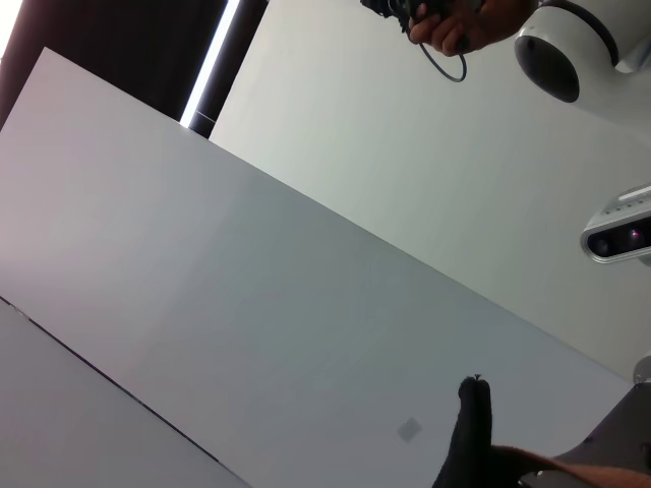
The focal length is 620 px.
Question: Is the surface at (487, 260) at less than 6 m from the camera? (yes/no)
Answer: Yes

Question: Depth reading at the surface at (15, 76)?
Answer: 3.39 m

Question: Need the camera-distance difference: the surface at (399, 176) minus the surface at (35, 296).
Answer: 1.81 m

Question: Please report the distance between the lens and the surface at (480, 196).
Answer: 2.69 m

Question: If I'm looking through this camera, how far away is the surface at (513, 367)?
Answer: 0.80 m

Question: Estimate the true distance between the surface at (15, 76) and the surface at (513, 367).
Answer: 3.38 m

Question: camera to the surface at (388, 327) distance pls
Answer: 0.85 m

